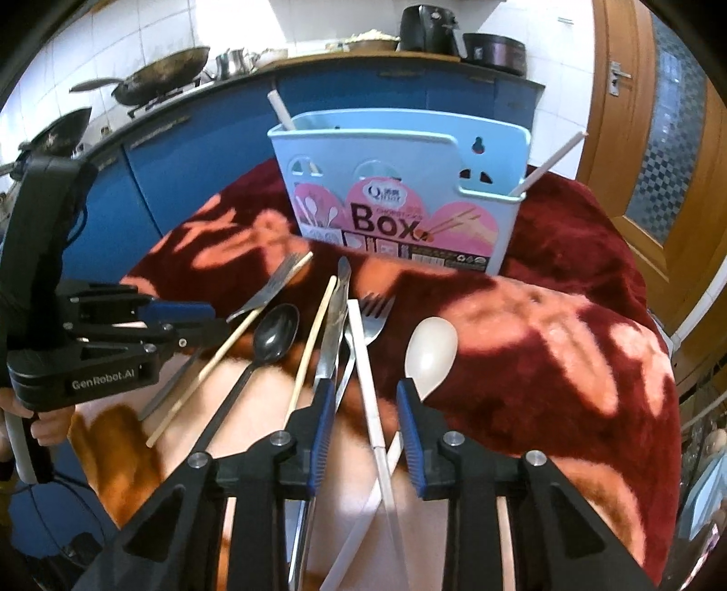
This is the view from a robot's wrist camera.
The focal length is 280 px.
[INFO] more remote of the spot at 355,391 and the spot at 356,272: spot at 356,272
[INFO] more remote of the spot at 489,440 and the spot at 509,334: spot at 509,334
[INFO] more remote of the spot at 249,109 and the spot at 558,283: spot at 249,109
